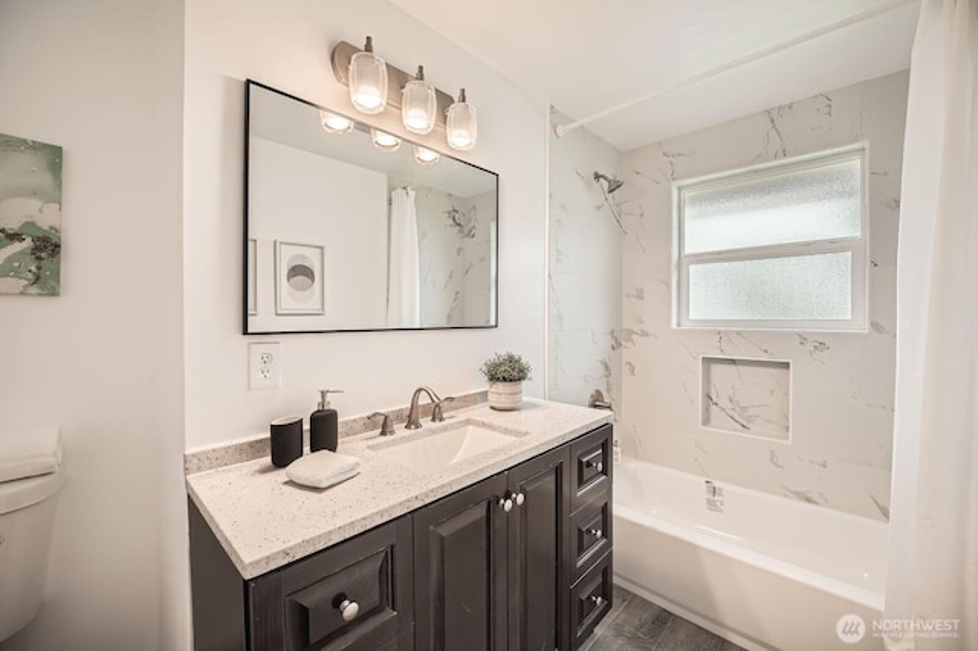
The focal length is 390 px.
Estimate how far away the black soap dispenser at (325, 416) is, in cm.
113.6
